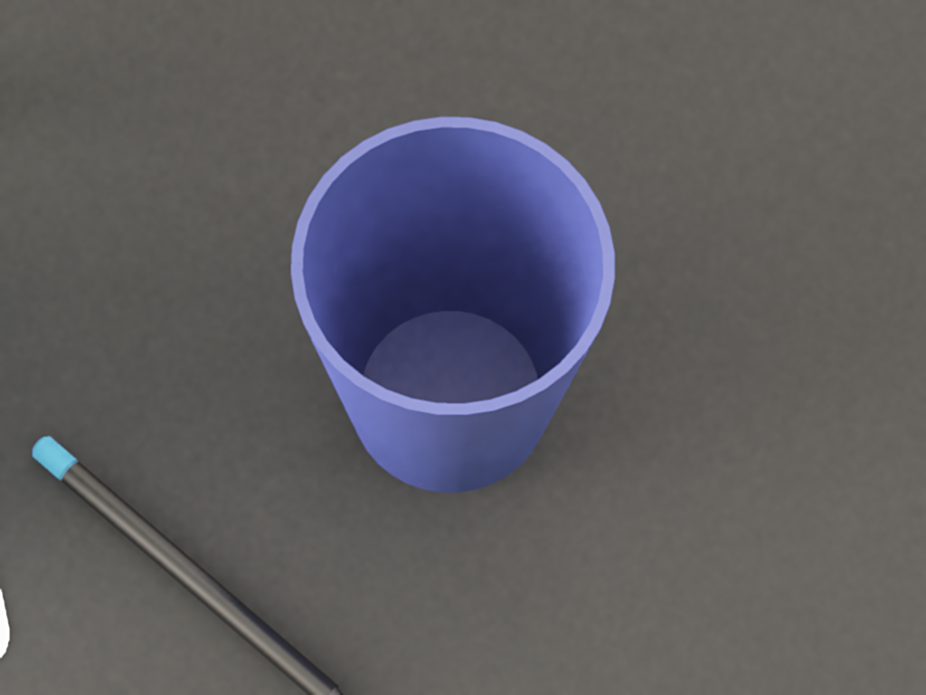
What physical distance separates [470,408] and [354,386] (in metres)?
0.03

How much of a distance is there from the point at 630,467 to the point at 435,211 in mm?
101

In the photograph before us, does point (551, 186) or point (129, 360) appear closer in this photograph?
point (551, 186)

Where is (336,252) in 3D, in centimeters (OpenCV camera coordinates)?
(-3.5, -2.6, 69.5)

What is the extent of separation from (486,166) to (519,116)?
0.10 m

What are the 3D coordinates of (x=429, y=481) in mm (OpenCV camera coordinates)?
(-10, 39, 733)

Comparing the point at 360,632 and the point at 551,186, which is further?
the point at 360,632

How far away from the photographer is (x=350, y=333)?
0.73 m

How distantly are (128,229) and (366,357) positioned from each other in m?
0.09

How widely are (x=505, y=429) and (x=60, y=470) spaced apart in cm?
14.5

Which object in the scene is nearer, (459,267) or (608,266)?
(608,266)

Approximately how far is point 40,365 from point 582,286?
17.6cm

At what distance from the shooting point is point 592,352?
0.76m

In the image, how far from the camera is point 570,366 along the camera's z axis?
2.135 ft

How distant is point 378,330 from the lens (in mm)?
752

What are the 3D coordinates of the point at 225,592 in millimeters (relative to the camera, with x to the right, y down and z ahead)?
(-68, 70, 727)

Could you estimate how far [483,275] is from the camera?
0.74m

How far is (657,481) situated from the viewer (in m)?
0.75

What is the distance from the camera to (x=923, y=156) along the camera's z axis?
31.01 inches

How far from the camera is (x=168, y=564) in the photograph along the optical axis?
28.72 inches

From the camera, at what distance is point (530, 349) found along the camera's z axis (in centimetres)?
75.4
